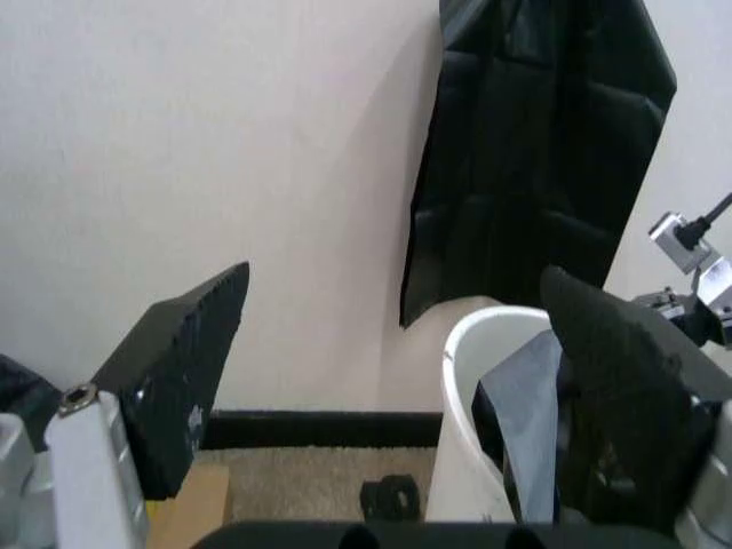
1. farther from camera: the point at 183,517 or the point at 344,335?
The point at 344,335.
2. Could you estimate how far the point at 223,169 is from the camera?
Approximately 41.9 centimeters.
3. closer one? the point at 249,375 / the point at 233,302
The point at 233,302.
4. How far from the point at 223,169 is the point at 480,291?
Approximately 36.0 centimeters.
